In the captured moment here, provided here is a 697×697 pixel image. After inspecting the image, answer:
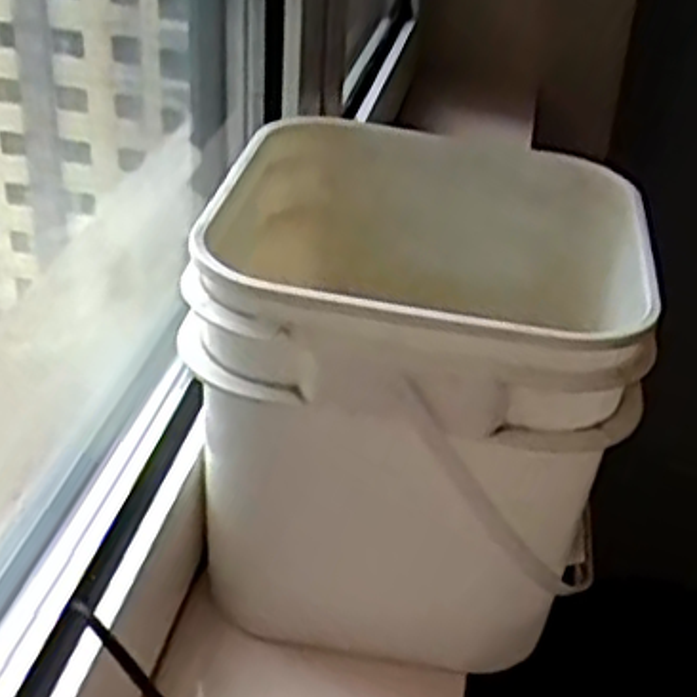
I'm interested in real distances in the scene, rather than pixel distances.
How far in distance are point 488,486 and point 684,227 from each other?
0.800 metres

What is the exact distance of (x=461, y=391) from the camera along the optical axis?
0.448 m

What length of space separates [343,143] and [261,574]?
0.236 m

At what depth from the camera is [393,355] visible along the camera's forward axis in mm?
443

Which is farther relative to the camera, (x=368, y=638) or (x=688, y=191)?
(x=688, y=191)

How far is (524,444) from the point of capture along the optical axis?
45.8cm

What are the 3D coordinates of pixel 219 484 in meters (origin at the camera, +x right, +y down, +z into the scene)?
(-0.061, 0.065, 0.531)

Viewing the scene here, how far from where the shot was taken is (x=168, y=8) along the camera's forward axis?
2.182ft

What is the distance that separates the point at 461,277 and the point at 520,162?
0.072m

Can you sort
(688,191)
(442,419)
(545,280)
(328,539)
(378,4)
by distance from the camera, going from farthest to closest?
(378,4) → (688,191) → (545,280) → (328,539) → (442,419)

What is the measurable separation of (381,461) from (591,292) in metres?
0.201

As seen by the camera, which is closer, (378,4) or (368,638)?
(368,638)

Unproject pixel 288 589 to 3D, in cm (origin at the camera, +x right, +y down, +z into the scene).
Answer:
(-2.9, 11.6, 53.6)

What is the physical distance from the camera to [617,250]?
58.4 cm

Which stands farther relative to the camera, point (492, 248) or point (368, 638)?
point (492, 248)

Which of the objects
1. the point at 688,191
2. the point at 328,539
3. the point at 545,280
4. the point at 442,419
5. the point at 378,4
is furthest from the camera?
the point at 378,4

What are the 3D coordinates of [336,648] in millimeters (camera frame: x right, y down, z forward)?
(-6, 149, 552)

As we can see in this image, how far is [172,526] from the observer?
55.5 centimetres

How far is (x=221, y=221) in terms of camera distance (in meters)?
0.546

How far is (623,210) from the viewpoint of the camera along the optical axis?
0.574m

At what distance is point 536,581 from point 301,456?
126 millimetres

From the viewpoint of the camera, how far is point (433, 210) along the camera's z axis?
0.620m

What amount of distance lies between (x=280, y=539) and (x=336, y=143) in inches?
8.71
